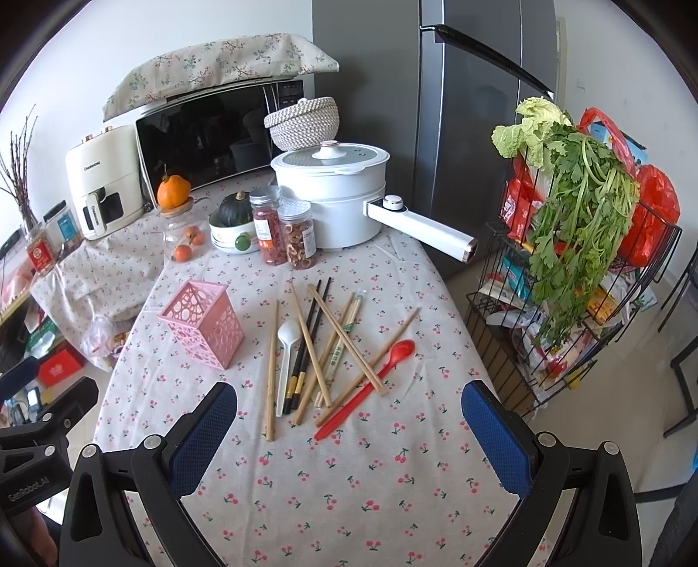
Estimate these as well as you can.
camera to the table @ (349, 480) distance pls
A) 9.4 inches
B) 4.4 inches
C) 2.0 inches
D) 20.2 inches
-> A
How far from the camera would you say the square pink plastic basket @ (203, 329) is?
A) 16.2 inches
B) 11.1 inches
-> B
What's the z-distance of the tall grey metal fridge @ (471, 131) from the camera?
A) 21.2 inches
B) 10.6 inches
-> A
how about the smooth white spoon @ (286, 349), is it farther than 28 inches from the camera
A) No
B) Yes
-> A
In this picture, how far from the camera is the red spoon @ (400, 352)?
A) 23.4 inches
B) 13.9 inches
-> B
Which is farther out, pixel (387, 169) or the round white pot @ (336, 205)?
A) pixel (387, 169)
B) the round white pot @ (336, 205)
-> A
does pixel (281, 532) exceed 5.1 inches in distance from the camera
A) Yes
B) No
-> A
